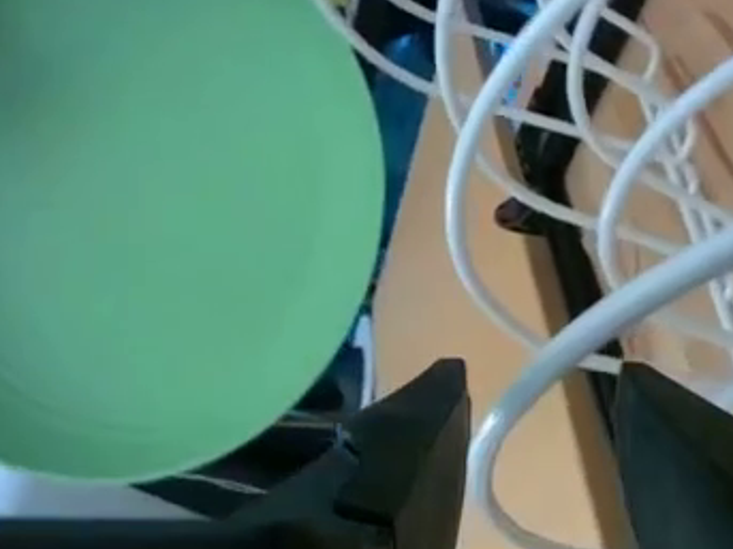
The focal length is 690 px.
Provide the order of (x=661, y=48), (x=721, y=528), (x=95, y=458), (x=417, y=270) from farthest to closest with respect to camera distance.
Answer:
(x=417, y=270)
(x=661, y=48)
(x=95, y=458)
(x=721, y=528)

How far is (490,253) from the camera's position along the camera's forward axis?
74.6 cm

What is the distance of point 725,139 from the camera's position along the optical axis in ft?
1.13

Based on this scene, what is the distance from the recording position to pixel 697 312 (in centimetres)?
35.4

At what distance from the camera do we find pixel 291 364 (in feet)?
0.99

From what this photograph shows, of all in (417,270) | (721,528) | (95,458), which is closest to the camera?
(721,528)

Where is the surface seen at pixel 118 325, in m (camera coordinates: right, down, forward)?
(-0.109, 0.023, 0.331)

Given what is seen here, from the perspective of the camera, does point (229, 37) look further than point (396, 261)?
No

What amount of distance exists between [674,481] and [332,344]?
0.22 metres

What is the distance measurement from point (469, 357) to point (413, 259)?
40.2cm

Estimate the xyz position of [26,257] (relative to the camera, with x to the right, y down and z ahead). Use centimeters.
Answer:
(-15.4, -0.8, 34.6)

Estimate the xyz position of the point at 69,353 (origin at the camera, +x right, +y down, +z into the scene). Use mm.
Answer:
(-131, 36, 333)

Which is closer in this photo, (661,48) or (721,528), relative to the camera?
(721,528)

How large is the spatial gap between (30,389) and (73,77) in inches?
5.66

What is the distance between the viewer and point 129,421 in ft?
1.04

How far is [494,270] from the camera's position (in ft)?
2.37

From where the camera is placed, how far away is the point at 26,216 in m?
0.35

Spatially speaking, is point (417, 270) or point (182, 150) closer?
point (182, 150)

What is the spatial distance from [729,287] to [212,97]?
0.26 m

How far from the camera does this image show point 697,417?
0.08 metres

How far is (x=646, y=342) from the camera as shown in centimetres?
40.0

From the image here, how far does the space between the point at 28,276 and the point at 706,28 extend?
0.38m

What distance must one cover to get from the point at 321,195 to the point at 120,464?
0.460 feet
